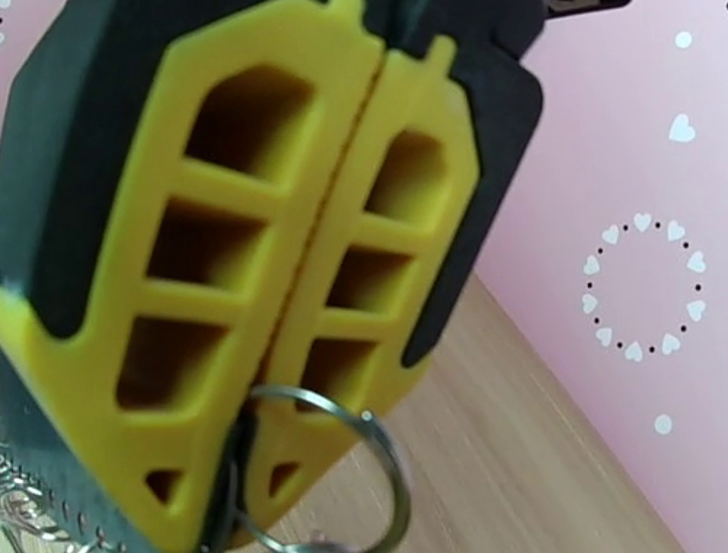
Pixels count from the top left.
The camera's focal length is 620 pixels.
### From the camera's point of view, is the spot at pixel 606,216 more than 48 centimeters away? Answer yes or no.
yes

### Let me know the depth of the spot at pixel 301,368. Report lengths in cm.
6 centimeters

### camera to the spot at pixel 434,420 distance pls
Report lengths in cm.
57 centimeters

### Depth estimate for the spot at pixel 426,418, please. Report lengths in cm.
57 centimeters

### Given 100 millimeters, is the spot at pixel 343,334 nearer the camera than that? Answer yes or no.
yes

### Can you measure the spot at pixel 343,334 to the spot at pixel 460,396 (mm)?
573 millimeters

